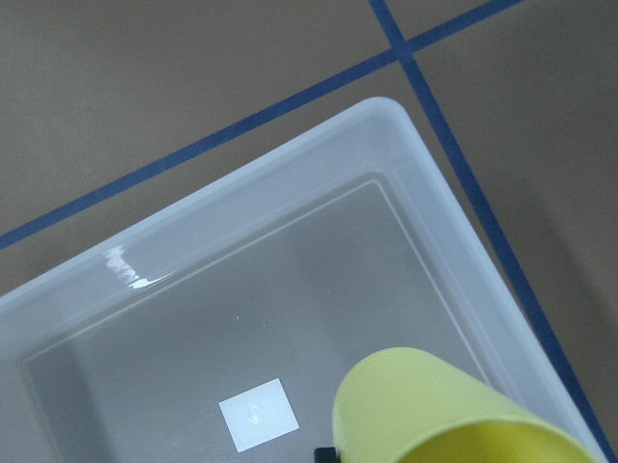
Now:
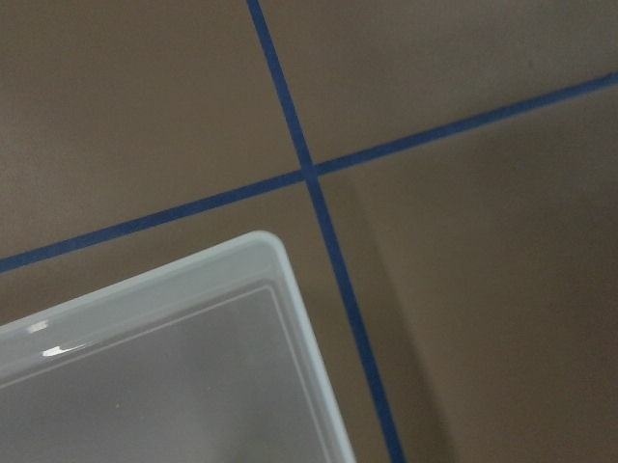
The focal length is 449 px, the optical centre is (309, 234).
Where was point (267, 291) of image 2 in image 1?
[374, 185]
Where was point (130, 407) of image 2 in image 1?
[248, 320]
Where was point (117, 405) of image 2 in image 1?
[234, 319]
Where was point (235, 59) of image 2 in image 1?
out of view
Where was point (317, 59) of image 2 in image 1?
out of view
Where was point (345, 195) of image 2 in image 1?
[446, 68]
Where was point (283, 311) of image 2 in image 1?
[393, 205]
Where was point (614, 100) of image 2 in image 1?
out of view
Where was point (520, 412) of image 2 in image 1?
out of view
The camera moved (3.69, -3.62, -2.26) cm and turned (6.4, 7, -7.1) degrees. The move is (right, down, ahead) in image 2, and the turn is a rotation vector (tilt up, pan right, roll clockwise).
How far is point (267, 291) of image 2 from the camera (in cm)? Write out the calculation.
Same point in image 1: (374, 185)
Lens distortion: small
Corrected for the turn = (374, 185) rotated by (-6.4, -7, 7.1) degrees = (321, 240)
Shift in x = 321 - 267 = 54 px
Pixels from centre = 321 - 309 = 12 px
Depth = (focal length · move right - pixels from centre · move ahead) / shift = (449 · 3.69 - 12 · (-2.26)) / 54 = (1656.81 - (-27.12)) / 54 = 1683.93 / 54 = 31.2 cm
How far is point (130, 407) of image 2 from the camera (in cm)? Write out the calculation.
Same point in image 1: (248, 320)
Lens distortion: small
Corrected for the turn = (248, 320) rotated by (-6.4, -7, 7.1) degrees = (174, 364)
Shift in x = 174 - 130 = 44 px
Pixels from centre = 174 - 309 = -135 px
Depth = (focal length · move right - pixels from centre · move ahead) / shift = (449 · 3.69 - (-135) · (-2.26)) / 44 = (1656.81 - 305.1) / 44 = 1351.71 / 44 = 30.7 cm
